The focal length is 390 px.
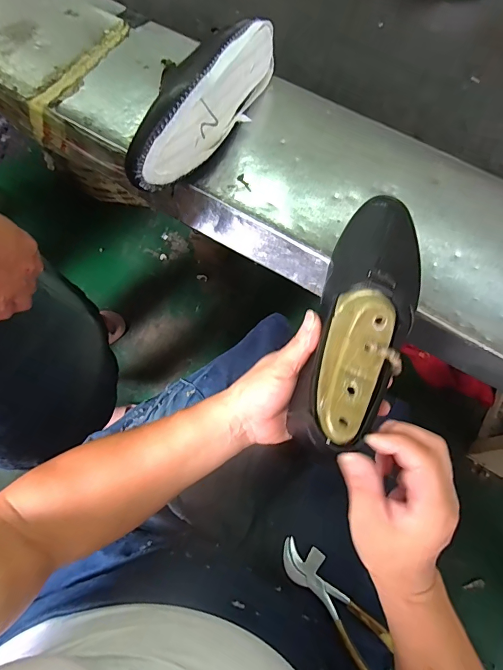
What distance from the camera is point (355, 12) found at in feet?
2.23

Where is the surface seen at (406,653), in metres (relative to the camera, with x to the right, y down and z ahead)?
(0.116, 0.239, 0.294)

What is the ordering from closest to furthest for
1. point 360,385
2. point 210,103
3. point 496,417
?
point 360,385
point 210,103
point 496,417

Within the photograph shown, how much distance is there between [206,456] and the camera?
0.36 metres

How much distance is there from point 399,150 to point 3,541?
22.89 inches

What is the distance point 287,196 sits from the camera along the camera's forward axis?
18.99 inches

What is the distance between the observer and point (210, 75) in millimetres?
432

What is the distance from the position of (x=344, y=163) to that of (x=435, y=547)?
16.77 inches

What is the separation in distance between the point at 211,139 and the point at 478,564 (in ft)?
3.58

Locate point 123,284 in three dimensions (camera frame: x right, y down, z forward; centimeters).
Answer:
(-40.5, -15.8, 124.0)

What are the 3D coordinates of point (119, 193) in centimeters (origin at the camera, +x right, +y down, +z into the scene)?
(-44.4, -47.4, 131.5)

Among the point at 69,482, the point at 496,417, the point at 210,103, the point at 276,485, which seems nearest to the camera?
the point at 69,482

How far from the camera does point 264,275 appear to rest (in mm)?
1142

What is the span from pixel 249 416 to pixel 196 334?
32.48 inches

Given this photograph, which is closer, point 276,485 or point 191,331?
point 276,485

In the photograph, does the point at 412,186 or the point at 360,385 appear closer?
the point at 360,385

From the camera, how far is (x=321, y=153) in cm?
50.1

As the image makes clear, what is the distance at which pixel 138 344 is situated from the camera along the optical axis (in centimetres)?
115.1

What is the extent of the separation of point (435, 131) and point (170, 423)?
22.16 inches

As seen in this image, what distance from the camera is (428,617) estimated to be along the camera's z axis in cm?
28.6

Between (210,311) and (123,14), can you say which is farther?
(210,311)

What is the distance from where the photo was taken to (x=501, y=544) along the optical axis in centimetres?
95.7

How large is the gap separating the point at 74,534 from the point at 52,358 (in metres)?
0.30
